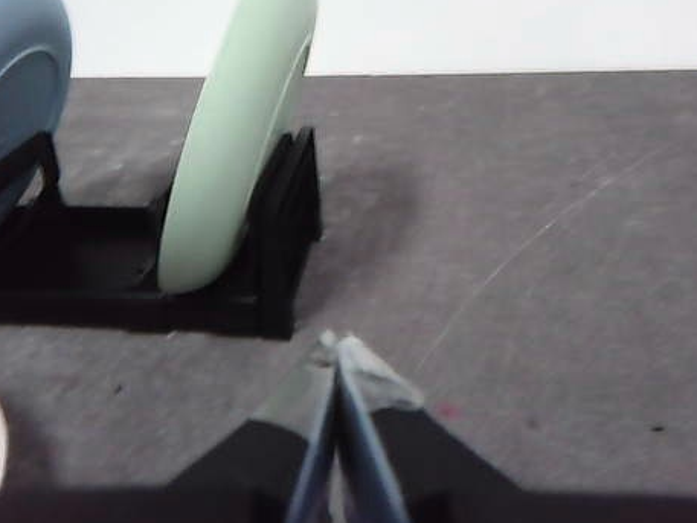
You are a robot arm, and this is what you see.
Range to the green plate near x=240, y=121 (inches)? approx. 11.1 in
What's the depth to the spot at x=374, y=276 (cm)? approx. 41.9 cm
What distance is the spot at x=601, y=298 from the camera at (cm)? approx. 38.8 cm
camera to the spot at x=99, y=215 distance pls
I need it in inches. approx. 18.5 in
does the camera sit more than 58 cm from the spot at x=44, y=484 no
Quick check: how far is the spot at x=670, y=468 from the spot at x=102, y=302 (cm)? approx. 28.7 cm
